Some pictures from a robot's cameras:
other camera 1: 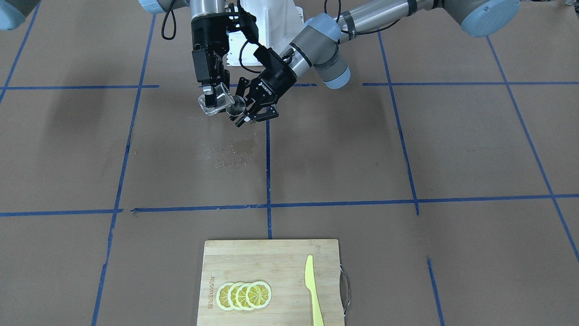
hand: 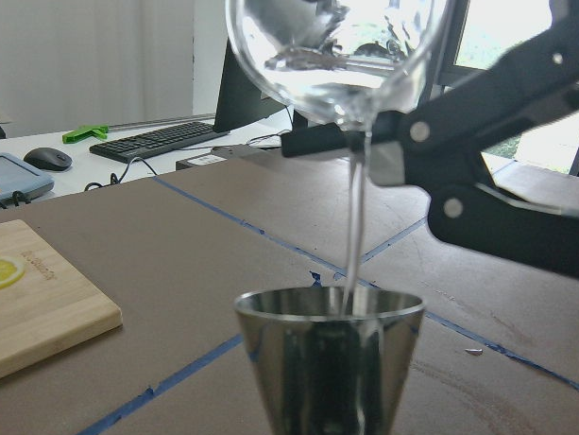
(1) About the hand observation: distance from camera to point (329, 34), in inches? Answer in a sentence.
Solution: The estimated depth of point (329, 34) from the camera is 4.4 inches.
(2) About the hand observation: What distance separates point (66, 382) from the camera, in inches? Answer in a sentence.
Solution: Relative to the camera, point (66, 382) sits at a depth of 13.3 inches.
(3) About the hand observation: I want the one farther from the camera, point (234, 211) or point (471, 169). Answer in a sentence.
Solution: Between point (234, 211) and point (471, 169), the more distant from the lens is point (234, 211).
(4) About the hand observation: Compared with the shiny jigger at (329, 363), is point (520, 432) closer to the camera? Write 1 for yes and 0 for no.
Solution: 0
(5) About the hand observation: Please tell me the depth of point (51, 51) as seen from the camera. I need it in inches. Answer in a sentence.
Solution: The range from the camera to point (51, 51) is 92.0 inches.
